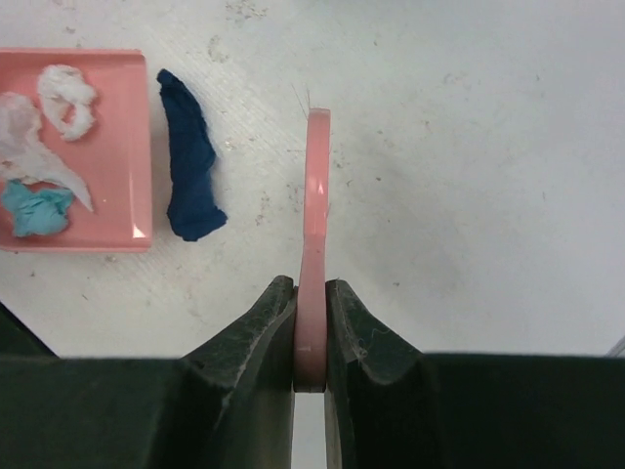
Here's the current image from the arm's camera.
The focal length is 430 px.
(1) What's nearer the camera in this picture, the dark blue scrap at (x=189, y=156) or the pink brush at (x=315, y=195)?
Solution: Looks like the pink brush.
(2) The spot at pixel (x=0, y=27) and the spot at pixel (x=53, y=60): which one is nearer to the camera?
Solution: The spot at pixel (x=53, y=60) is closer to the camera.
(3) Depth reading at the spot at pixel (x=68, y=178) (cm)?
Solution: 31.7 cm from the camera.
(4) Is the spot at pixel (x=378, y=355) nearer the camera than the spot at pixel (x=151, y=71) is? Answer yes or no.
Solution: yes
